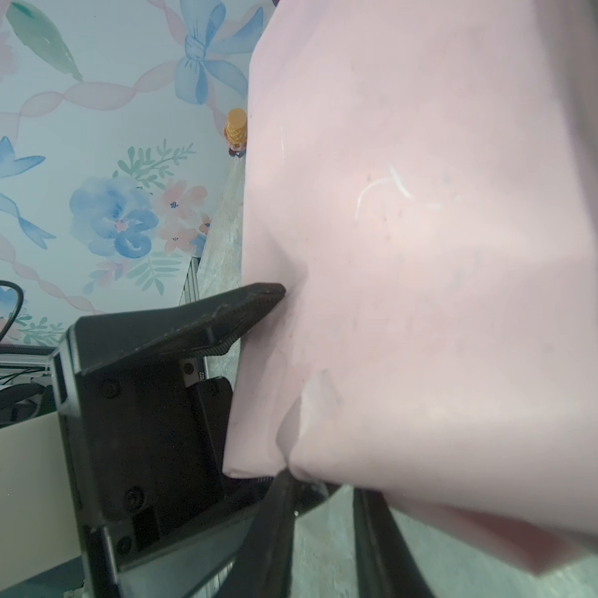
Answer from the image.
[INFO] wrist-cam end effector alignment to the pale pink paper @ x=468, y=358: right 0.022 meters and up 0.058 meters
